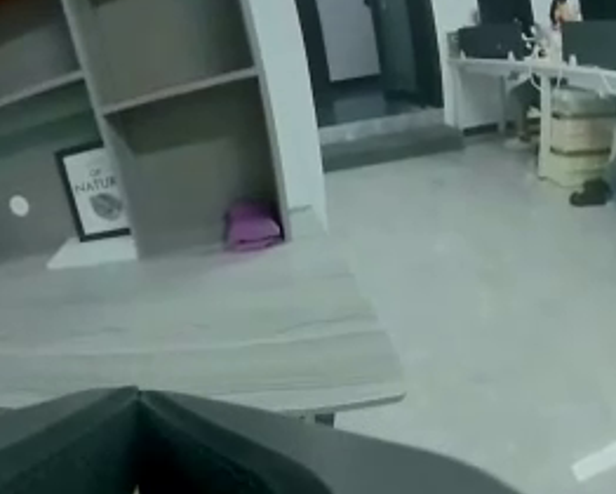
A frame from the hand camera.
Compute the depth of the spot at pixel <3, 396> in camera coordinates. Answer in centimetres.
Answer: 29.2
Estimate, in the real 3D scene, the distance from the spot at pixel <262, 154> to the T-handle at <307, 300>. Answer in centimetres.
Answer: Not in view
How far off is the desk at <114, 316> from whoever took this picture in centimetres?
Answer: 43.9
